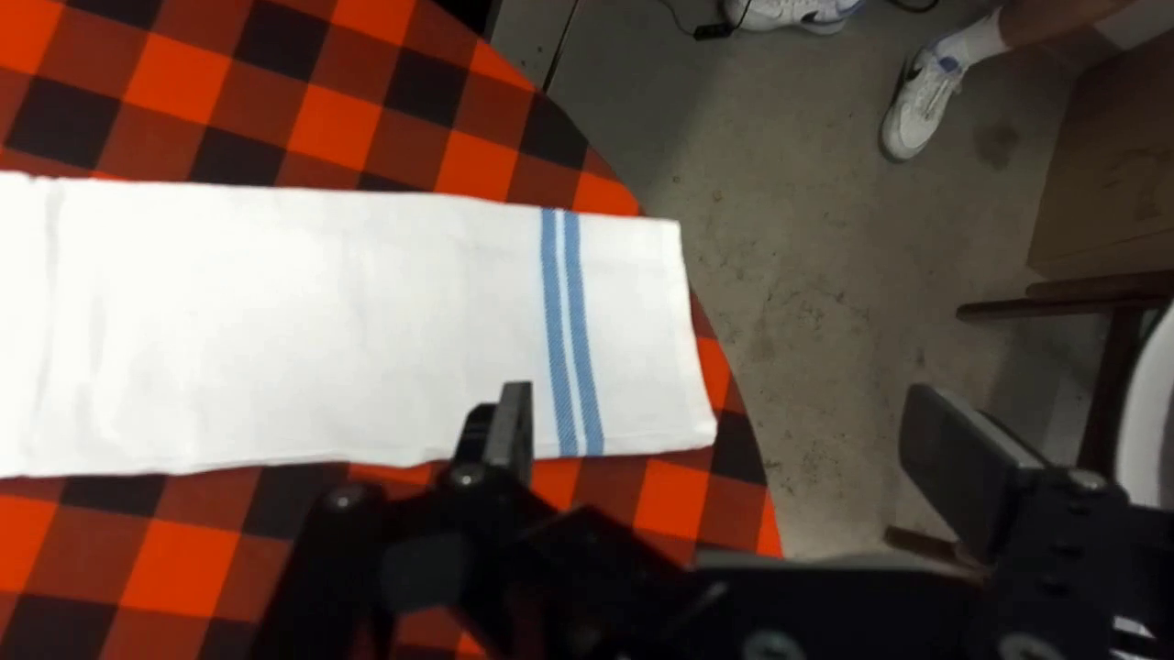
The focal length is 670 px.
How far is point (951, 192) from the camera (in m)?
1.52
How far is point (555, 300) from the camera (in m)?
0.39
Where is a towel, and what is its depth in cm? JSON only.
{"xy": [254, 326], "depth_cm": 34.1}
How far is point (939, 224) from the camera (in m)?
1.50
